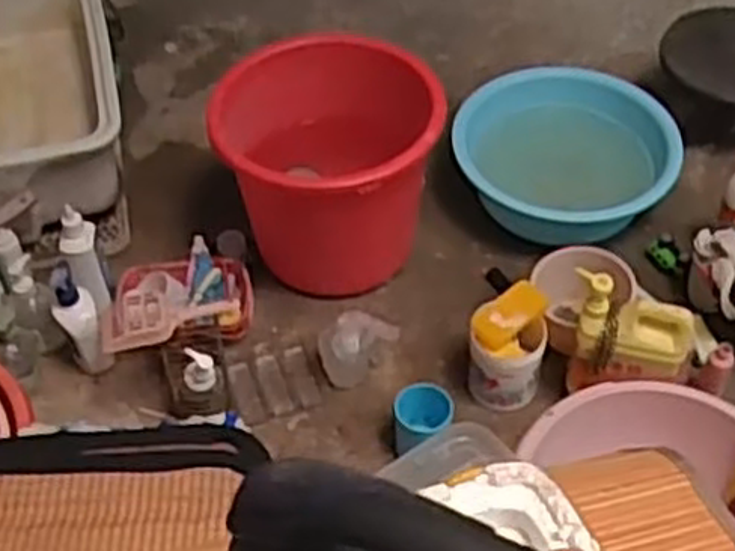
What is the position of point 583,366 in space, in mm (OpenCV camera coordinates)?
(311, 131, 1505)

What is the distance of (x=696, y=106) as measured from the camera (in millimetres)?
2033

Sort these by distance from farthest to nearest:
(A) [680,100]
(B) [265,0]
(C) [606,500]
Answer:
(B) [265,0]
(A) [680,100]
(C) [606,500]

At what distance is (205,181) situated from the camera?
1.99 meters

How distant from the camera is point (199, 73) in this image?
2.27m

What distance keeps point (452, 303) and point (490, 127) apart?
1.101ft

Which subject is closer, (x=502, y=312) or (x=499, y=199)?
(x=502, y=312)

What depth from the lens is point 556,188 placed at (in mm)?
1844

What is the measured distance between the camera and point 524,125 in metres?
1.84

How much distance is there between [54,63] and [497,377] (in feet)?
3.85

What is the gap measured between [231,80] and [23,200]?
394mm

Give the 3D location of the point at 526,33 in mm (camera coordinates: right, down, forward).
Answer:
(356, -541, 2344)

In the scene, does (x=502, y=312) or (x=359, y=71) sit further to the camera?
(x=359, y=71)

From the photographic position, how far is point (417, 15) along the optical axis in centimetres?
242.6

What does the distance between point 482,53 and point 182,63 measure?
65.2 centimetres

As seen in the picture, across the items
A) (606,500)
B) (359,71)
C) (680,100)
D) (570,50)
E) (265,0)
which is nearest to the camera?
(606,500)

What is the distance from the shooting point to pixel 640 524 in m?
0.70

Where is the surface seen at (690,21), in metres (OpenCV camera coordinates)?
(0.628, -0.493, 2.036)

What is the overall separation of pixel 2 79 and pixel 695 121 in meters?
1.36

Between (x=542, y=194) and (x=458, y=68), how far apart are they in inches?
20.22

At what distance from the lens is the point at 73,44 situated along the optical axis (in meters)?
2.13

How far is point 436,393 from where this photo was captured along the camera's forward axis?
147.3cm
